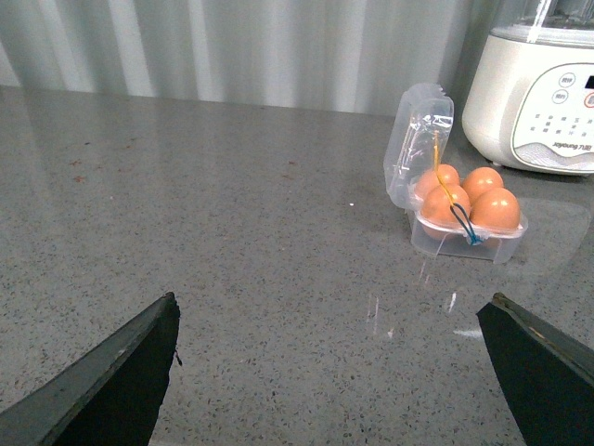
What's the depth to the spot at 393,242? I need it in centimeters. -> The camera is 36.1 centimeters from the spot at 393,242.
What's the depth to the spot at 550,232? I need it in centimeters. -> The camera is 39.2 centimeters from the spot at 550,232.
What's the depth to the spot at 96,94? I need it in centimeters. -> The camera is 78.1 centimeters from the spot at 96,94.
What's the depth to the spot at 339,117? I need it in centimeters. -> The camera is 72.1 centimeters from the spot at 339,117.
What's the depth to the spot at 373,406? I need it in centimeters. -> The camera is 21.6 centimeters from the spot at 373,406.
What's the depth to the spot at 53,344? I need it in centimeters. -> The camera is 24.3 centimeters from the spot at 53,344.
